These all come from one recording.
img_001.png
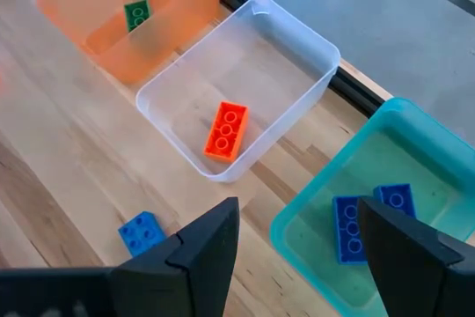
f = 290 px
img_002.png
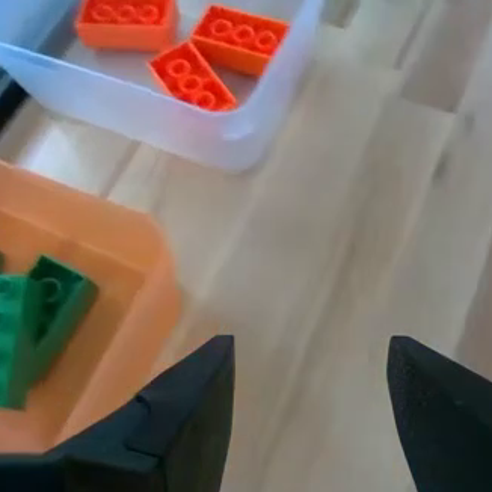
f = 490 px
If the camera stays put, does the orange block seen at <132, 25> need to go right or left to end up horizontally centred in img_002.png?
right
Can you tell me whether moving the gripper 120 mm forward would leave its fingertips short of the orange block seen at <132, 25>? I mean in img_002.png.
yes
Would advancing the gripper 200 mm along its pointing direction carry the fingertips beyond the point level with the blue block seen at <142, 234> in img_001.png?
yes
